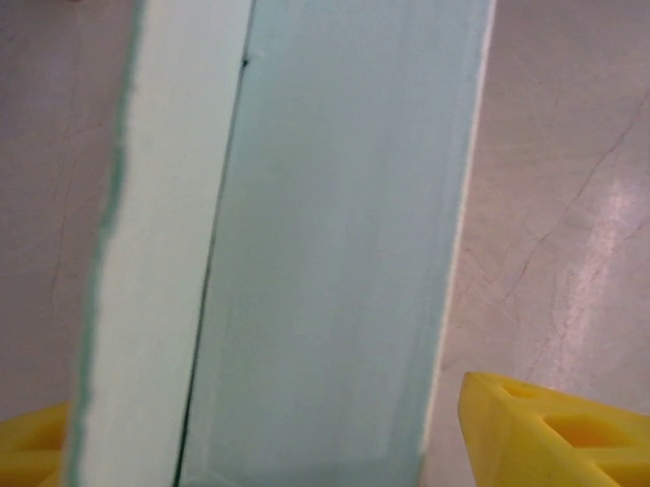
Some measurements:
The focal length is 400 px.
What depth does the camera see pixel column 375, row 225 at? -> Estimated at 61mm.
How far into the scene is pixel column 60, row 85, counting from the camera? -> Pixel column 60, row 85 sits about 184mm away.
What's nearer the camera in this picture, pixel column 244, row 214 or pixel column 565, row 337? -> Pixel column 244, row 214, by the look of it.
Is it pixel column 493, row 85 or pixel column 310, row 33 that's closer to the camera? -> Pixel column 310, row 33 is closest.
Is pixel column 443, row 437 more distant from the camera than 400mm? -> No.
